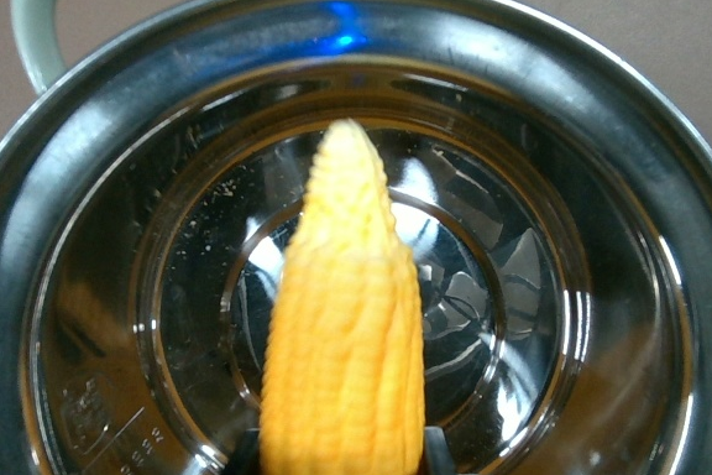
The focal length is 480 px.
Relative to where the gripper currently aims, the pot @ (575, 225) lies 3.8 inches right and 3.0 inches up.
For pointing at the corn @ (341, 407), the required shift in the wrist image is up.
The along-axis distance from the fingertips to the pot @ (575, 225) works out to 1.9 inches.
